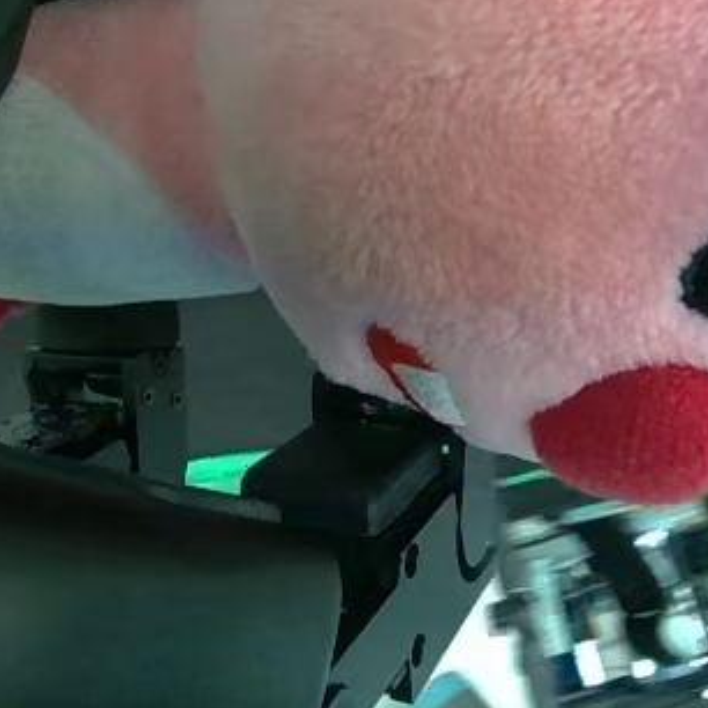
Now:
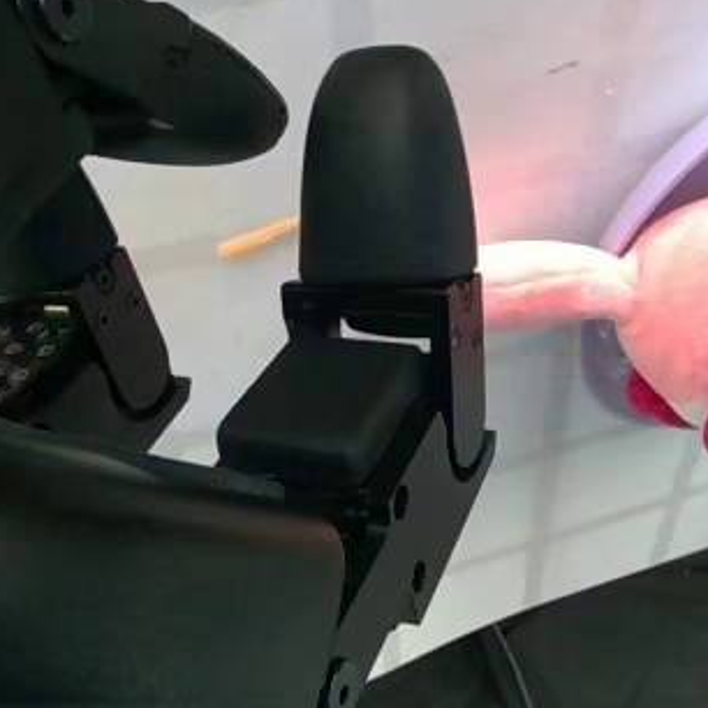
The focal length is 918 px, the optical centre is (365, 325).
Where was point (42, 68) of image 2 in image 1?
on the gripper
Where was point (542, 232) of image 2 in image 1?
out of view
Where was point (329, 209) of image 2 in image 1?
moved
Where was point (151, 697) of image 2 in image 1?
on the gripper
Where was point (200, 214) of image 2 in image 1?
out of view
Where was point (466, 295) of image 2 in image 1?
moved
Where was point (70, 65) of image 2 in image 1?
on the gripper
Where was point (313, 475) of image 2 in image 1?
on the gripper
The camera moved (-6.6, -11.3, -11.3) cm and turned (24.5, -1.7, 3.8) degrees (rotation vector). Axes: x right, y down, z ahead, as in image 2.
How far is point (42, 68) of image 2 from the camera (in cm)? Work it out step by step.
In image 1: it moves with the camera, so can't triangulate
Depth by eye ≈ 8.7 cm
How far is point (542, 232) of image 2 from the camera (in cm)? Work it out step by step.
In image 1: out of view, so can't triangulate
Depth by eye ≈ 34.5 cm
